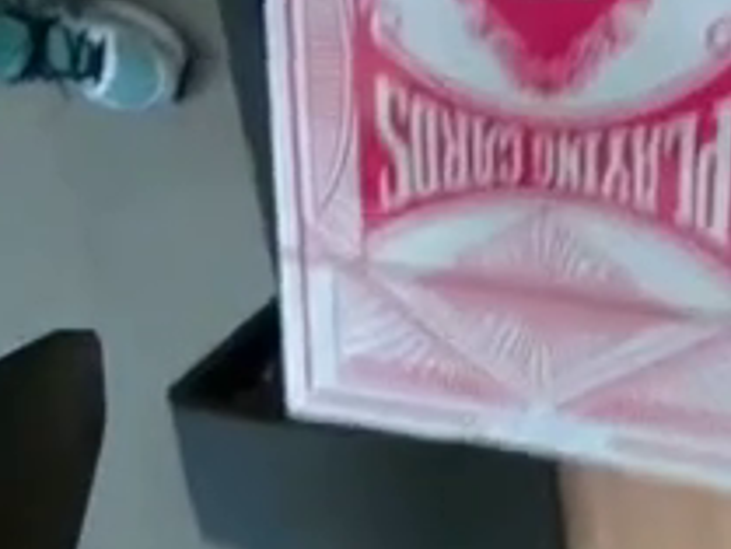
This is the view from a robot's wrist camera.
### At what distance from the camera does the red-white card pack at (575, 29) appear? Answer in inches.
Its depth is about 4.4 in.

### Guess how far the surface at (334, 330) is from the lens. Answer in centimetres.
Its depth is about 14.1 cm.

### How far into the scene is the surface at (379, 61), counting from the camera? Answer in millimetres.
The depth is 123 mm.

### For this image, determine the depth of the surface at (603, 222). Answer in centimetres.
Looks like 12.0 cm.

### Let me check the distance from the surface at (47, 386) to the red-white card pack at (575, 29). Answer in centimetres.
Straight line: 6.1 cm.

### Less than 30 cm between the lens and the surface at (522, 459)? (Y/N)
Y

